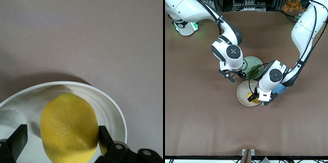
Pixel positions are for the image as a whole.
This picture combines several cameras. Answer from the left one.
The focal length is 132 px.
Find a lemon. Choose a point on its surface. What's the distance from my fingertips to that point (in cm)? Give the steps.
Where the fingertips would meet: at (63, 132), depth ~ 16.4 cm
Lemon: at (70, 127), depth ~ 12.2 cm
Ahead = object depth - fingertip depth = 12.2 - 16.4 = -4.2 cm
Right of the fingertips ~ 0.9 cm
Down from the fingertips ~ -2.1 cm
Straight-line distance = sqrt(ahead**2 + right**2 + down**2) = sqrt((-4.2)**2 + 0.9**2 + (-2.1)**2) = 4.8 cm
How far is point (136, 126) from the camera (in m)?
0.223
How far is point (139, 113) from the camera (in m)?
0.218
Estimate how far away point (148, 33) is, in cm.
18.8
